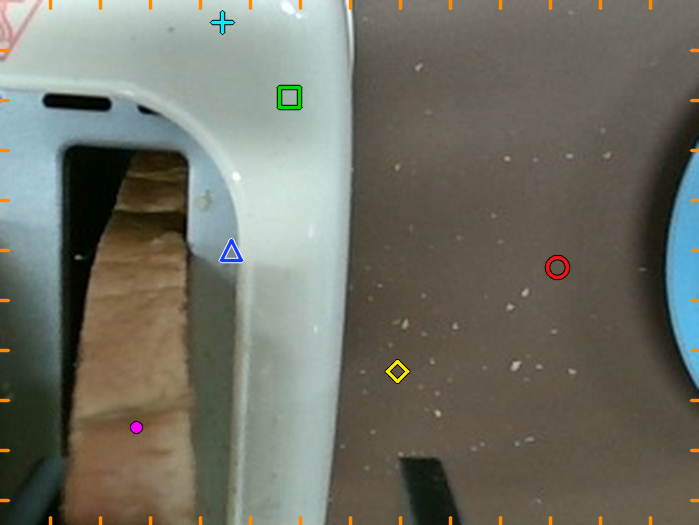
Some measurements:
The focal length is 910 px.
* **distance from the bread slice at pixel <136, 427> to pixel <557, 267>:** 249 millimeters
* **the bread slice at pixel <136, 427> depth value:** 131 millimeters
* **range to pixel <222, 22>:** 164 millimeters
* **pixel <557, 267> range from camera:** 354 millimeters
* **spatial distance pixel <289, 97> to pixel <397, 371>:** 212 millimeters
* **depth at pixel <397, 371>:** 367 millimeters
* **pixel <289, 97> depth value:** 171 millimeters
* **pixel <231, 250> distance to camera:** 180 millimeters
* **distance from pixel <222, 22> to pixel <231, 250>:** 45 millimeters
